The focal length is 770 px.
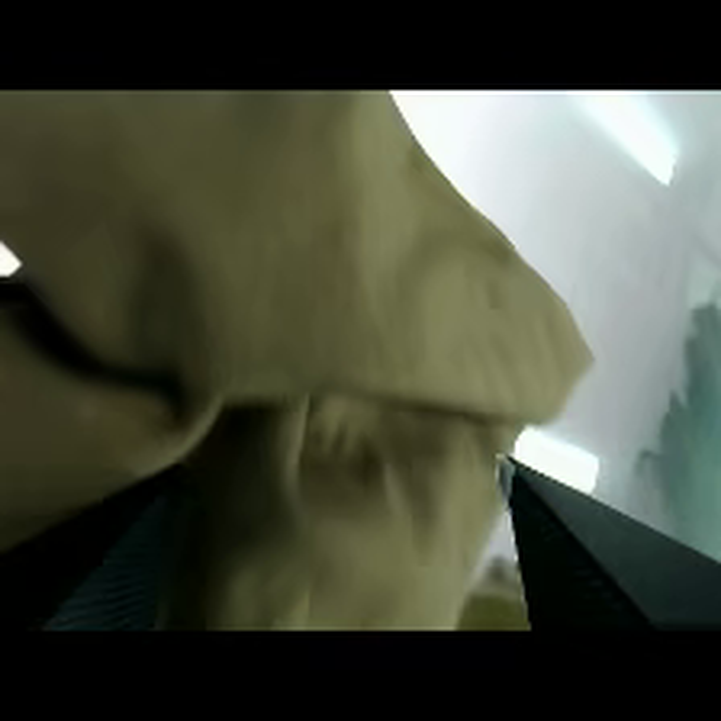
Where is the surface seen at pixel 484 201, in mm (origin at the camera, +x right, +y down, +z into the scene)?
(71, -82, 369)

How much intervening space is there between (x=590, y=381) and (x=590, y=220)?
0.090 m

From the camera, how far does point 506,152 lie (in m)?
0.376

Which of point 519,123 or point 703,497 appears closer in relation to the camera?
point 519,123

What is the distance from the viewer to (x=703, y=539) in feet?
1.815

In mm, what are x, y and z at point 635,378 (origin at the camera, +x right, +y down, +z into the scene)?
(183, 3, 473)

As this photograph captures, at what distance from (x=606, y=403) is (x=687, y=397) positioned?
99mm

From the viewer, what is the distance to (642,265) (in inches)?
18.31

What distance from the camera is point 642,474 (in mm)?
489

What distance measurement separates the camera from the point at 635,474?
48.4 cm

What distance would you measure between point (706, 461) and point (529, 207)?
0.268 metres

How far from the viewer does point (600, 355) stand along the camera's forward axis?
446mm

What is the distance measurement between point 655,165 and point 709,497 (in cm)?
24.4

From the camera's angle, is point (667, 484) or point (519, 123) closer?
point (519, 123)

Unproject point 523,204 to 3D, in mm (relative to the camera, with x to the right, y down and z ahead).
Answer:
(94, -85, 388)

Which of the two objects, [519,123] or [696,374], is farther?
[696,374]

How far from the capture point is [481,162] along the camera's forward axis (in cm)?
36.5

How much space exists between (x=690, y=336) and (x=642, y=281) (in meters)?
0.074

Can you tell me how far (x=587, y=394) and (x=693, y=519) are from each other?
173mm

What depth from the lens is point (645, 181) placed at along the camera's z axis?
45.9 centimetres

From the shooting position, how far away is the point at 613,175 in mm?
437
